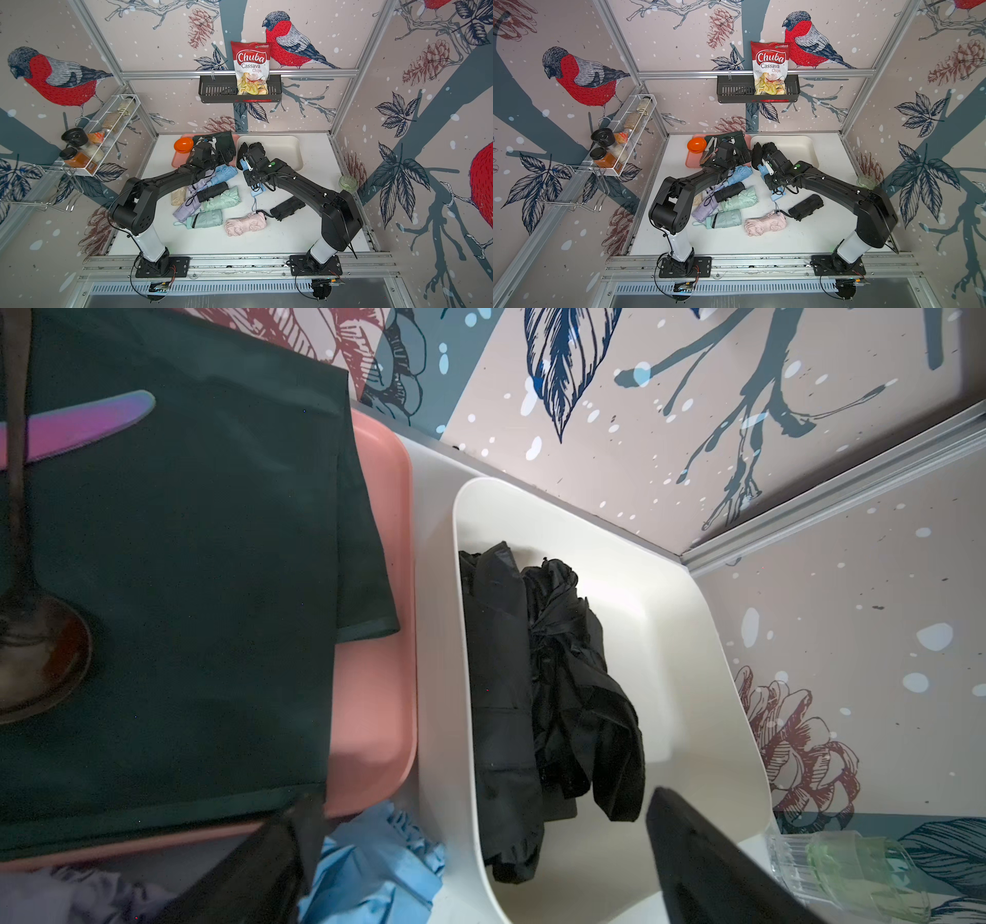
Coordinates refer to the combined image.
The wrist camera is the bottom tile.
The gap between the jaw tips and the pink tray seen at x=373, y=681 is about 14.3 cm.
